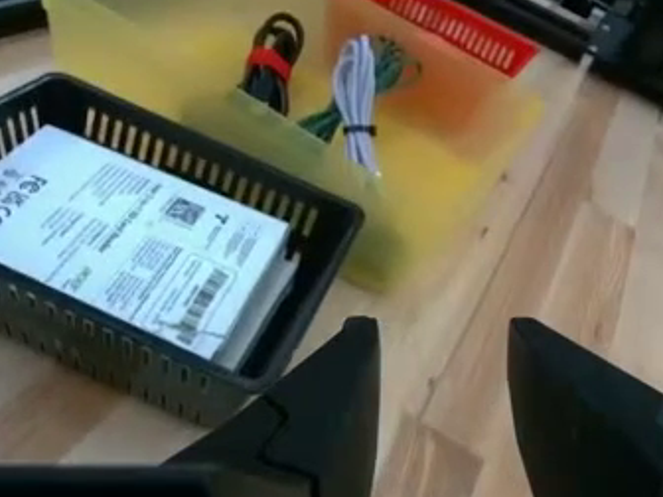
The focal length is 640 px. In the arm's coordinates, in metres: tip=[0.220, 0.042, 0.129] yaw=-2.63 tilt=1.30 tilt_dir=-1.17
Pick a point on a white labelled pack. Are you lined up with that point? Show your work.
White labelled pack: at (121, 235)
Spot straight below the gripper: below the image
Offset right in the image ~ -0.085 m
Offset up in the image ~ 0.120 m
Image right, in the arm's axes = (cos(yaw), sin(yaw)) = (cos(-2.63), sin(-2.63)) = (-0.872, -0.490)
Image up, in the arm's axes = (-sin(yaw), cos(yaw)) = (0.490, -0.872)
Move = offset right * image right + offset up * image up = -0.085 * (-0.872, -0.490) + 0.120 * (0.490, -0.872) = (0.133, -0.063) m
Goal = tip + move = (0.220, 0.042) + (0.133, -0.063) = (0.353, -0.021) m
Distance to move = sqrt(0.133**2 + (-0.063)**2) = 0.147 m
Lined up (within 0.02 m)? 0.147 >= 0.02, so no
